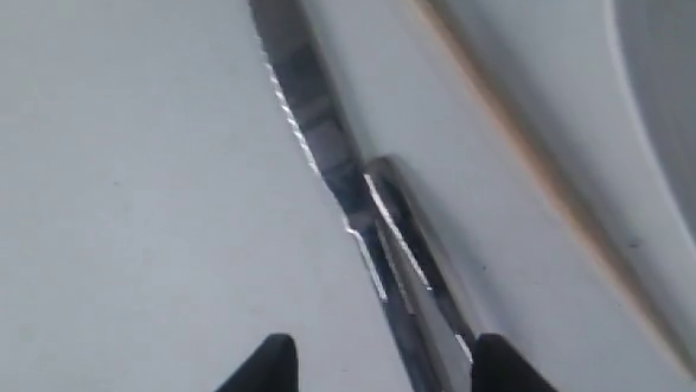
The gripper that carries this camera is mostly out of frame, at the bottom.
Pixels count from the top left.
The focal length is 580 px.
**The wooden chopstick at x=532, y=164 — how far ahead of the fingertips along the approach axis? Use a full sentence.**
The wooden chopstick at x=532, y=164 lies ahead of the gripper tips, along the gripper axis, by 9.2 centimeters.

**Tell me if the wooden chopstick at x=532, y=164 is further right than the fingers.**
Yes.

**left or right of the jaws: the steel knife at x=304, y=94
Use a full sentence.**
In this image, the steel knife at x=304, y=94 sits on the gripper's left.

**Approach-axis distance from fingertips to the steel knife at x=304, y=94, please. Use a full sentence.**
Depth-wise, along the approach, the steel knife at x=304, y=94 lies in front of the fingers by 9.9 centimeters.

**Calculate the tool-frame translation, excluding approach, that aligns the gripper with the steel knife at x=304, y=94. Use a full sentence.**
In gripper coordinates, pointing the fingers straight at the steel knife at x=304, y=94 calls for a shift of 2.7 centimeters left and 4.2 centimeters up.

